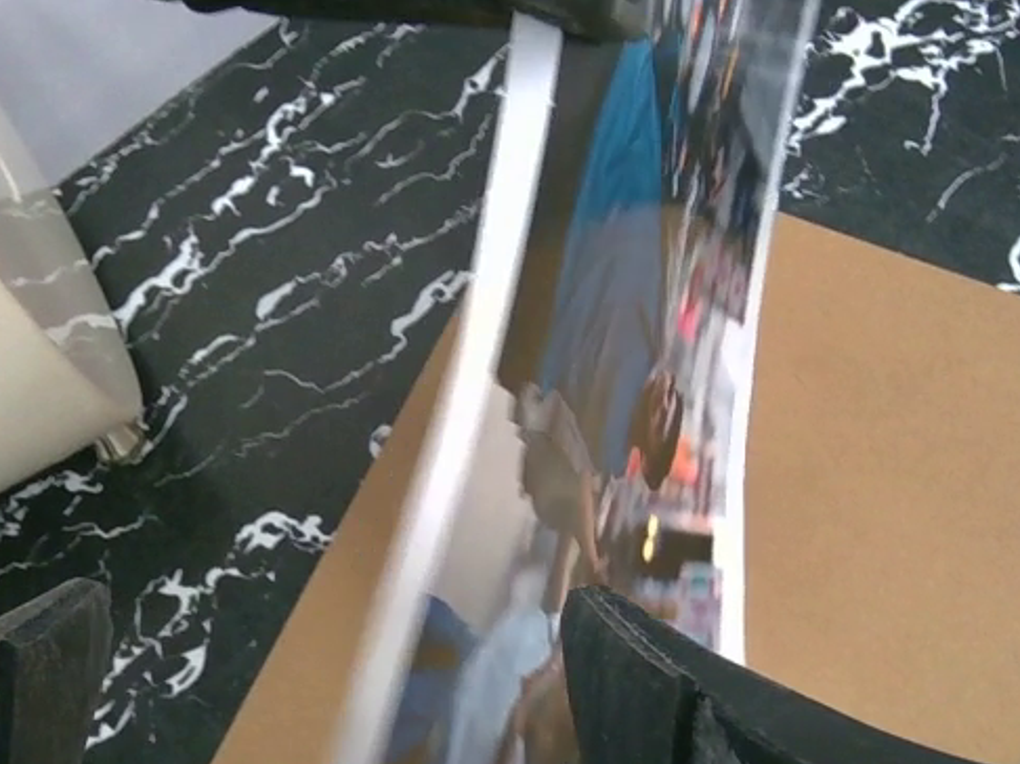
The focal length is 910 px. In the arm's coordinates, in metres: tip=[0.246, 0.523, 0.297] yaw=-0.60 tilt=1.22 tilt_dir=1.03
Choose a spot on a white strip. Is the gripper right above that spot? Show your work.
White strip: pixel (534, 66)
Spot straight below the gripper: (455, 735)
Error right in the picture ≈ 0.038 m
Error up in the picture ≈ 0.084 m
Picture right, in the arm's axes = (cos(yaw), sin(yaw)) = (cos(-0.60), sin(-0.60)) = (0.825, -0.565)
Picture up, in the arm's axes = (-sin(yaw), cos(yaw)) = (0.565, 0.825)
Move = error right × picture right + error up × picture up = 0.038 × (0.825, -0.565) + 0.084 × (0.565, 0.825) = (0.079, 0.048) m
Target = tip + move = (0.246, 0.523) + (0.079, 0.048) = (0.325, 0.571) m
Distance to move = √(0.079² + 0.048²) = 0.092 m
Lined up (within 0.02 m)? 0.092 ≥ 0.02, so no
